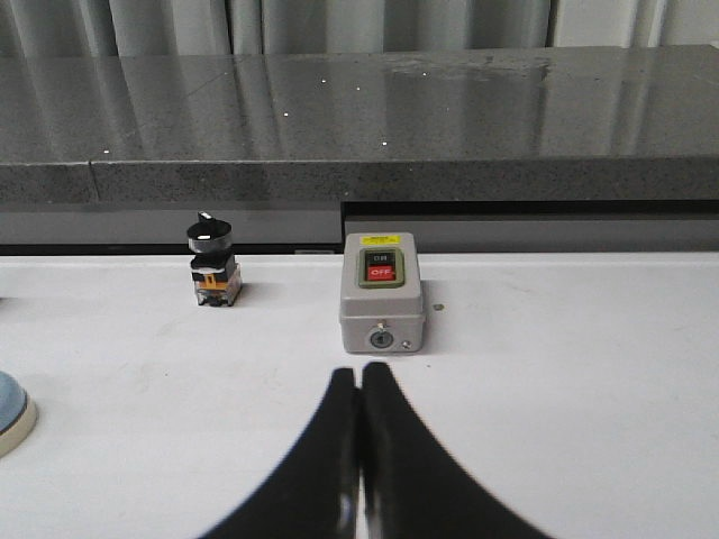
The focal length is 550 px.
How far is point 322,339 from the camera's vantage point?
0.418m

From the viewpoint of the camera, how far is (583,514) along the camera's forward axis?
281 millimetres

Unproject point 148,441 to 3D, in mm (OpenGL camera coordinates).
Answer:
(-124, -111, -334)

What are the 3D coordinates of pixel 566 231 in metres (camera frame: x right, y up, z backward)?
(0.196, 0.023, -0.518)

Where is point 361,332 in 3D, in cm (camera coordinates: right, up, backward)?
(0.4, -5.4, -38.7)

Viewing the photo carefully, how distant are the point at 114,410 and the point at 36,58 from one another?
0.922 metres

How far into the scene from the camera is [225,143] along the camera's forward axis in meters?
0.540

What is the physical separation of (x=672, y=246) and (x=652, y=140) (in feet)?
0.328

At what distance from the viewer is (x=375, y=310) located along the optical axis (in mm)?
378

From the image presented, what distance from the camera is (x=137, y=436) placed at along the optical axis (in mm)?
338

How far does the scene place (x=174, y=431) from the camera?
0.341 m

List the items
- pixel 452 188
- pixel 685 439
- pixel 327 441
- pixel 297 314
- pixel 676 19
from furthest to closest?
pixel 676 19 → pixel 452 188 → pixel 297 314 → pixel 685 439 → pixel 327 441

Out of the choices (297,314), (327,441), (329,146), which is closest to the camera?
(327,441)

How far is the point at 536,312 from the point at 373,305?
0.475ft

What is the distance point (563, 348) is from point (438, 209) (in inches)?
7.03

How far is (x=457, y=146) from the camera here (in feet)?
1.668

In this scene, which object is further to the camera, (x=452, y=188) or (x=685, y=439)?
(x=452, y=188)

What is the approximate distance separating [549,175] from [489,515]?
45.0cm

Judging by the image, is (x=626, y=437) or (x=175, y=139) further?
(x=175, y=139)

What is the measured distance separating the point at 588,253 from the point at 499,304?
13.0 centimetres

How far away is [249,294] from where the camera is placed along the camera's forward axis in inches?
18.73

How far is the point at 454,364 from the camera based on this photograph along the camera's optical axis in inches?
15.20
